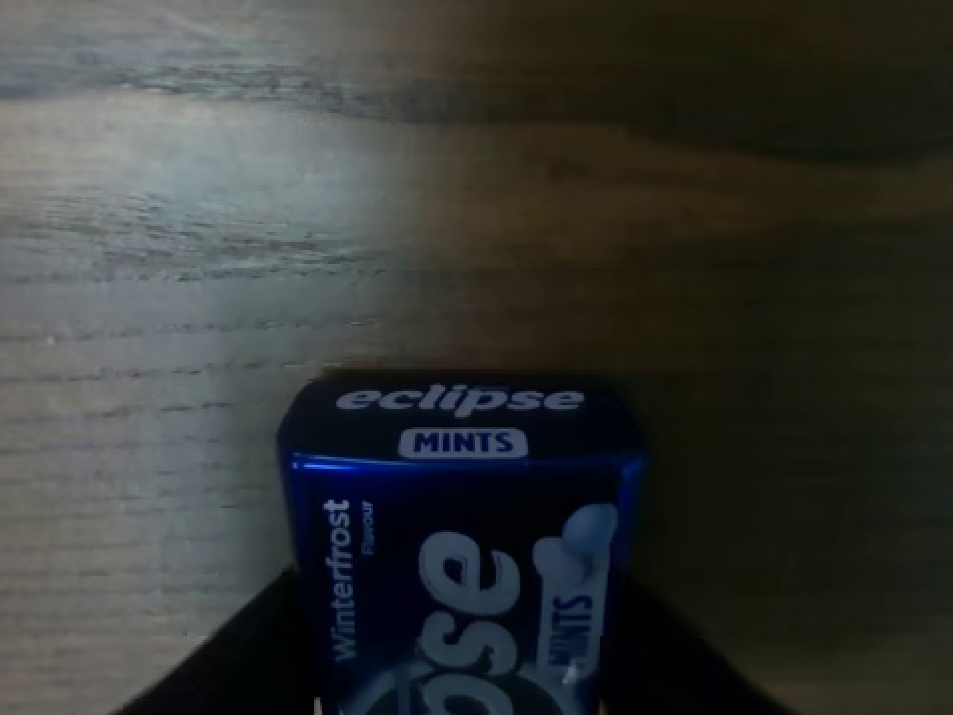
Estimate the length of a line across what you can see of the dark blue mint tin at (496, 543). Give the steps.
True span ~ 3.4 cm
Endpoints: (294, 543), (628, 543)
Apparent span = 628 - 294 = 334 px
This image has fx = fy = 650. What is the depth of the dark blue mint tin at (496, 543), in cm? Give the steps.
Distance = focal length * true span / apparent span = 650 * 3.4 / 334 = 6.6 cm
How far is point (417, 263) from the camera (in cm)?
8.0
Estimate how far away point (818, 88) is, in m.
0.074
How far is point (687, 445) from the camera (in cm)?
8.9
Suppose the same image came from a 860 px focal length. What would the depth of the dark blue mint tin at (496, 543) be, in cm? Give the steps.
Distance = focal length * true span / apparent span = 860 * 3.4 / 334 = 8.8 cm
